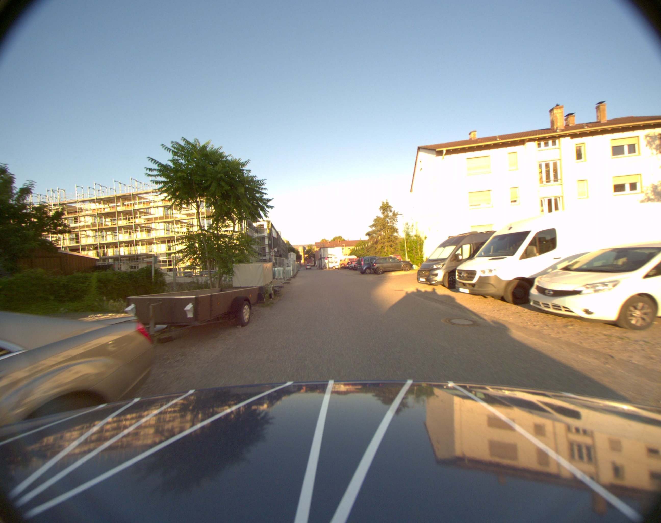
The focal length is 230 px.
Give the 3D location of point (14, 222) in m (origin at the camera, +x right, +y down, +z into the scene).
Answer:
(-10.02, -1.32, 7.32)

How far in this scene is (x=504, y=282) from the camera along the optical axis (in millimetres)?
6413

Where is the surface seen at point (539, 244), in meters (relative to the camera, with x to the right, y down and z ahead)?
(5.75, -0.55, 6.41)

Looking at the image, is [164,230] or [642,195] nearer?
[642,195]

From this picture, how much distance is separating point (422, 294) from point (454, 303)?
234cm

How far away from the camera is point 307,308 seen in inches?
336

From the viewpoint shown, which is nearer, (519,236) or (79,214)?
(519,236)

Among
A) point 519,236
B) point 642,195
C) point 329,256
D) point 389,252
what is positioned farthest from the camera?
point 389,252

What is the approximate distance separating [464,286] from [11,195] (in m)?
15.2

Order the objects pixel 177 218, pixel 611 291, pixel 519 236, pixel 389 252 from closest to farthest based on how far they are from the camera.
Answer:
pixel 611 291
pixel 519 236
pixel 177 218
pixel 389 252

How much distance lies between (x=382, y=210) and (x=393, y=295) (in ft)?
211

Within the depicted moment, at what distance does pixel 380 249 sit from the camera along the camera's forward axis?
72678 mm

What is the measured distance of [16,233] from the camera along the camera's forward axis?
23.3 ft

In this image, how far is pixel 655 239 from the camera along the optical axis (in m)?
6.53

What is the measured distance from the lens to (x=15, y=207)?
7.58m

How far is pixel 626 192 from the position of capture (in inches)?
680

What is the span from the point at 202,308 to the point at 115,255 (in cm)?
4260

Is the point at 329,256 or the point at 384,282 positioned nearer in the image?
the point at 384,282

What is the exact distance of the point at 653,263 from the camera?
434cm

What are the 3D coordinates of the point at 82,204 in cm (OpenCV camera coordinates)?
(-3692, -886, 3440)

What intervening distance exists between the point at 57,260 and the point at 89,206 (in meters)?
38.4

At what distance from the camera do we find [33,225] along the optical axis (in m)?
7.64

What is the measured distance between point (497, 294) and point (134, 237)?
127 feet
